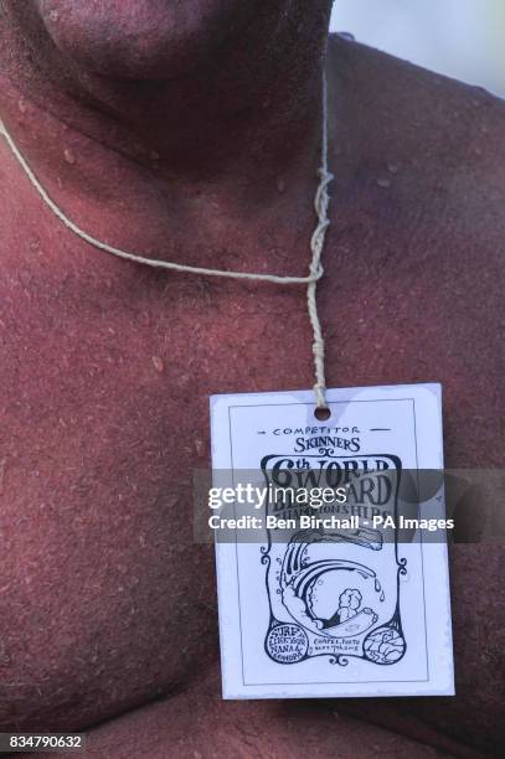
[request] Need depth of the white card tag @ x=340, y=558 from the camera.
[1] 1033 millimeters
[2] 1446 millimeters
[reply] 1
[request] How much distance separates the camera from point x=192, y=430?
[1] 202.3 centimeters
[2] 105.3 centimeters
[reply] 2
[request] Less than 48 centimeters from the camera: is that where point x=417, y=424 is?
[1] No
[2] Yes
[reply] 1
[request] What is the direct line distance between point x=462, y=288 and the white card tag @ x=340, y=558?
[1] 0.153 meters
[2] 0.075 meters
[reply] 1
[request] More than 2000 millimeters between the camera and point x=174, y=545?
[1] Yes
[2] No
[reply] 2
